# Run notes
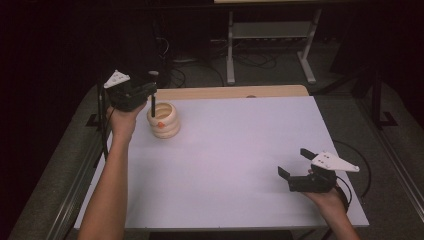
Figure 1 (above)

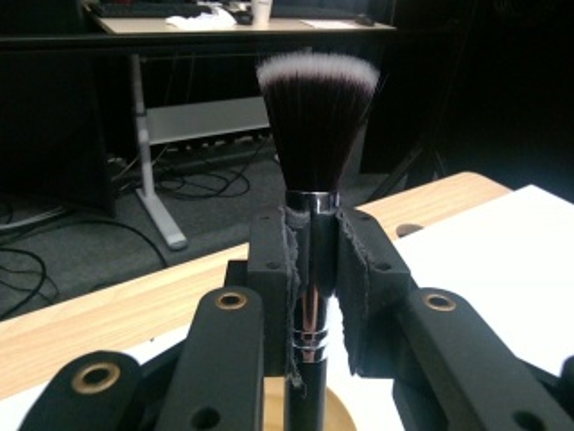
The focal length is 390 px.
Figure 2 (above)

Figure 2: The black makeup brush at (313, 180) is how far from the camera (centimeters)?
9.6 cm.
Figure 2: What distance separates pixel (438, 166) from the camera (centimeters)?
163.0 cm.
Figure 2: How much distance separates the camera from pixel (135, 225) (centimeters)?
158.2 cm.
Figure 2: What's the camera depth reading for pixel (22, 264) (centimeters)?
133.4 cm.
